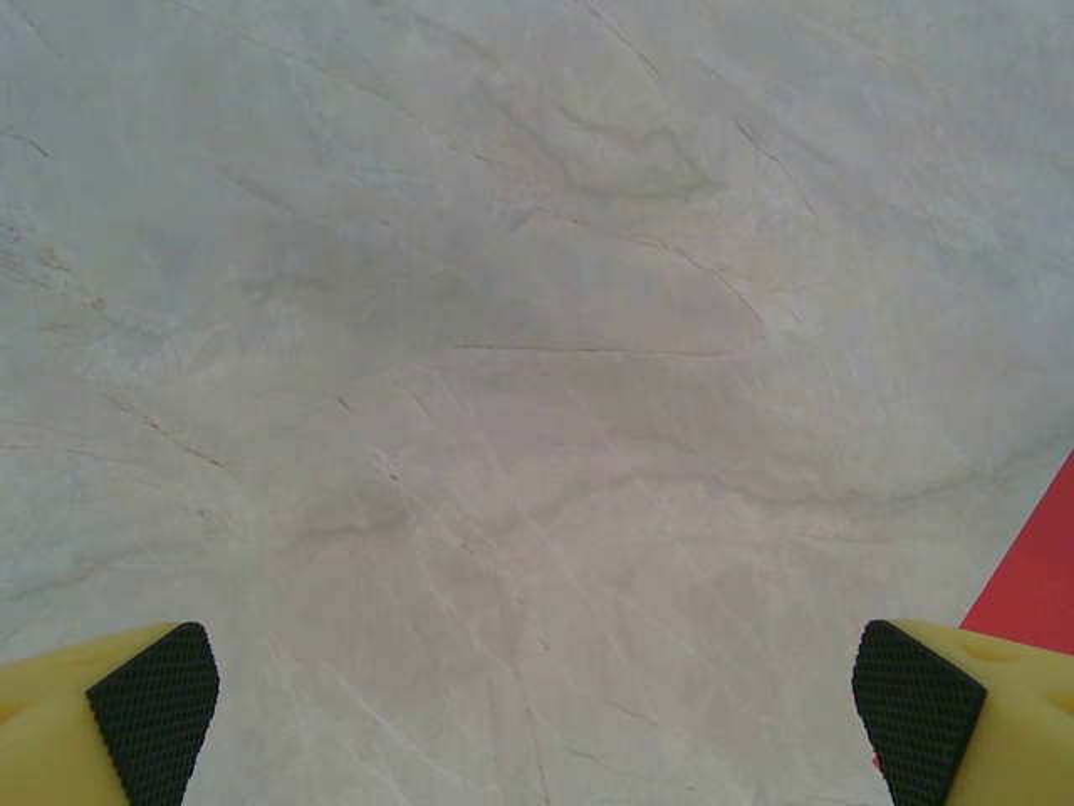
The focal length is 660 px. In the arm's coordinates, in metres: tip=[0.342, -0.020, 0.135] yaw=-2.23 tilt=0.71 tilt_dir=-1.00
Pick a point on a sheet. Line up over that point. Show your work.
Sheet: at (1037, 578)
Going straight down, the gripper lands at: (427, 596)
Error right in the image ≈ 0.244 m
Error up in the image ≈ -0.001 m
Image right, in the arm's axes = (cos(yaw), sin(yaw)) = (cos(-2.23), sin(-2.23)) = (-0.612, -0.790)
Image up, in the arm's axes = (-sin(yaw), cos(yaw)) = (0.790, -0.612)
Move = error right * image right + error up * image up = 0.244 * (-0.612, -0.790) + (-0.001) * (0.790, -0.612) = (-0.150, -0.192) m
Target = tip + move = (0.342, -0.020) + (-0.150, -0.192) = (0.192, -0.212) m
Length of the move = sqrt((-0.150)^2 + (-0.192)^2) = 0.244 m
Lined up before the move (within 0.02 m)? 0.244 >= 0.02, so no
